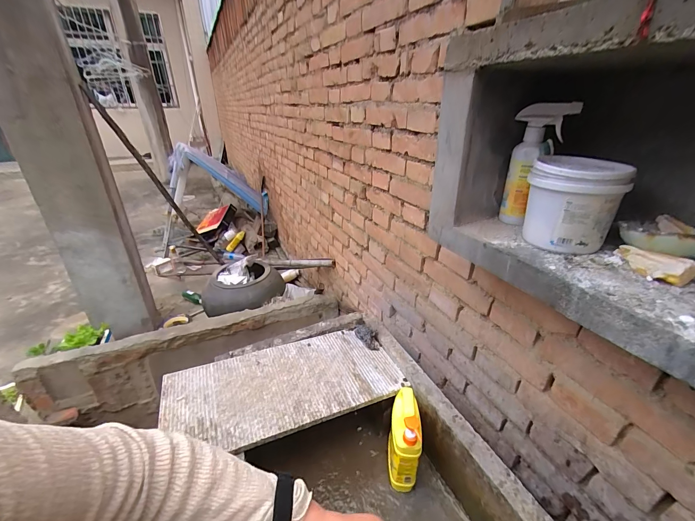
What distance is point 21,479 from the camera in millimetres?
208

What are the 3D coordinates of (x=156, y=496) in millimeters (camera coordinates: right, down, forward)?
(-182, 224, 296)

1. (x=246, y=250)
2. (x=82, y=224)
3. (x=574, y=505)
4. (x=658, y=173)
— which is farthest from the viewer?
(x=246, y=250)

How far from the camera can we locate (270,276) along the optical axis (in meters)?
1.796

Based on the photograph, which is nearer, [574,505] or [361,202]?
[574,505]

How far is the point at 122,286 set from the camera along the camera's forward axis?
167.2cm

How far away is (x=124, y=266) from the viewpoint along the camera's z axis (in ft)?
5.752

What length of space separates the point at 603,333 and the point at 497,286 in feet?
0.962

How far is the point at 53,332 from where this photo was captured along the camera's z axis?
1.905 meters

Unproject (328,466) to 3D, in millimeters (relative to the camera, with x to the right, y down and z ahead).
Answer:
(-50, 552, 835)

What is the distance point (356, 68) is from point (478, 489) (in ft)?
4.056

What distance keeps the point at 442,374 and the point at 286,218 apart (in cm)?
179.3

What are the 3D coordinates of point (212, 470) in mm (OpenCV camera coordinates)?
(-142, 222, 330)

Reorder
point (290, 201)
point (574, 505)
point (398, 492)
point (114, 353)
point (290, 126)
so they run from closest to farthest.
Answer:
point (574, 505) < point (398, 492) < point (114, 353) < point (290, 126) < point (290, 201)

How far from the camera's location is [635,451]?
48.6 cm

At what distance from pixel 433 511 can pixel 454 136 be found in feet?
2.710

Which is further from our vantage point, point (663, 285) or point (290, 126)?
point (290, 126)

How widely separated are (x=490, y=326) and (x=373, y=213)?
0.565 metres

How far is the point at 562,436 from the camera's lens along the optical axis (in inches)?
23.38

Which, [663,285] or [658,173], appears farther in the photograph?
[658,173]

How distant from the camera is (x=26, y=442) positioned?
22.2 centimetres

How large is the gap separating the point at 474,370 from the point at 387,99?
786 mm

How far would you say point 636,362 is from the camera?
459mm
